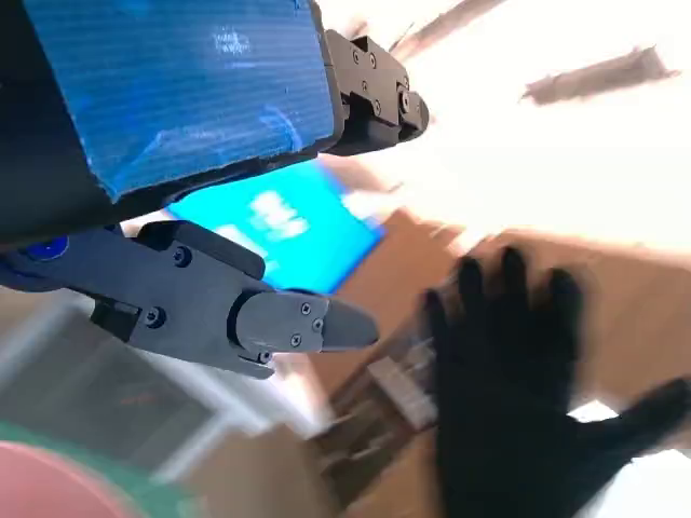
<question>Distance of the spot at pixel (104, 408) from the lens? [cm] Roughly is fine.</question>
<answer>About 123 cm.</answer>
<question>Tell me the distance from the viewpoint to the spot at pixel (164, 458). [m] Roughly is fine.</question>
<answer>About 1.30 m.</answer>
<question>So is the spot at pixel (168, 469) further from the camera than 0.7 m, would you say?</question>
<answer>Yes.</answer>
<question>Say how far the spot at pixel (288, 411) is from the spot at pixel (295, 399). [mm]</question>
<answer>About 40 mm.</answer>
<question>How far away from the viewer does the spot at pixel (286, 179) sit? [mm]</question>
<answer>About 1142 mm.</answer>
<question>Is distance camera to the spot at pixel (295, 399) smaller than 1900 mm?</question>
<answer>Yes.</answer>
